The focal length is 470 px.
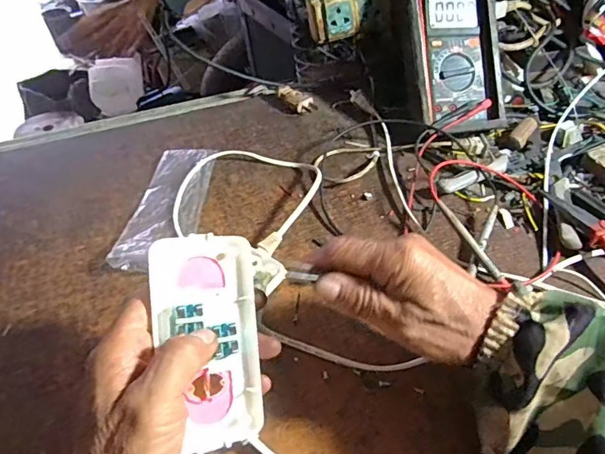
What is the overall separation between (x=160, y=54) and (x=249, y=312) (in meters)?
1.919

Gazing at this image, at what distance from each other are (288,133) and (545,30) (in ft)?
1.241

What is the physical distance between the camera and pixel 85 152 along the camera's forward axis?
59.8 centimetres

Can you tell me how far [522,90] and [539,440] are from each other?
48.3 cm

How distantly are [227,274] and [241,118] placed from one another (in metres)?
0.353

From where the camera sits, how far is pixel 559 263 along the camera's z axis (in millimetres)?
417

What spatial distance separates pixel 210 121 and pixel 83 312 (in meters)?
0.295

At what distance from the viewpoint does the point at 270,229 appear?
0.486 meters

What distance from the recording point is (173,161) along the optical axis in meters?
0.566

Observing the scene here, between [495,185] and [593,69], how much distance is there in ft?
1.044

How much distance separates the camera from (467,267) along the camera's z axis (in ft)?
1.386

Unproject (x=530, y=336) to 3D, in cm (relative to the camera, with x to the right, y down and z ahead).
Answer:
(13.3, 6.4, 25.5)

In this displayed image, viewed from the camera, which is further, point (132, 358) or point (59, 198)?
point (59, 198)

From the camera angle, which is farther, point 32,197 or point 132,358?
point 32,197

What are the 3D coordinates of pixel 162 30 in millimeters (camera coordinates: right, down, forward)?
(-517, -749, 1905)

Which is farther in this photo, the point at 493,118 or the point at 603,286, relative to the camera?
the point at 493,118

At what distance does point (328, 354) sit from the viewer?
1.242ft

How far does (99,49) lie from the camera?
212.9 centimetres

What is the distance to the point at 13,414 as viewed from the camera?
38.0 centimetres

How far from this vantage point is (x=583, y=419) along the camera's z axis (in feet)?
0.820

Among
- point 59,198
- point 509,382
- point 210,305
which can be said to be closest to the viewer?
point 509,382

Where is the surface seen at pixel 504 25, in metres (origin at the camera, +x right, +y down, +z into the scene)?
(0.283, -0.283, 0.616)

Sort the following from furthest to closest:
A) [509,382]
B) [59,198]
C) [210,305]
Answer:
[59,198] > [210,305] > [509,382]
